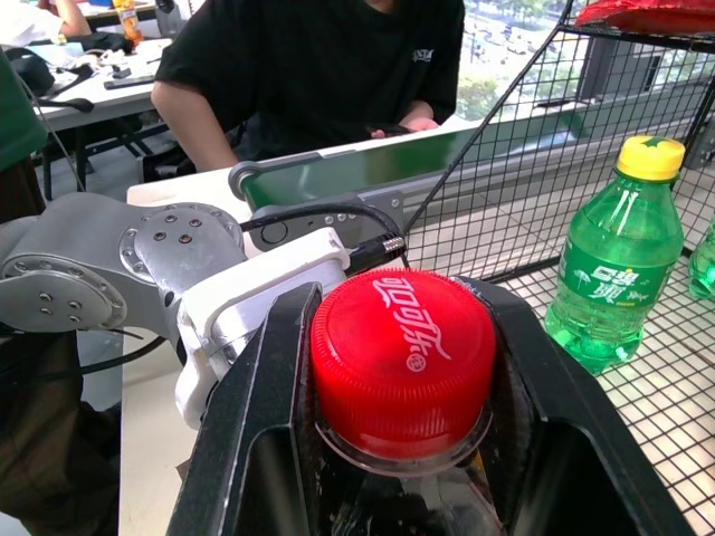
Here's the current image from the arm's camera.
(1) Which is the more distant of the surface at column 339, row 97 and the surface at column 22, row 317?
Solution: The surface at column 339, row 97.
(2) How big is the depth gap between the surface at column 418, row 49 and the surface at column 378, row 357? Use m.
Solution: 0.807 metres.
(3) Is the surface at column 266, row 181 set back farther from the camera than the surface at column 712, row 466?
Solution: Yes.
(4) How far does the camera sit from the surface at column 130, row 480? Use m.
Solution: 0.256 metres.
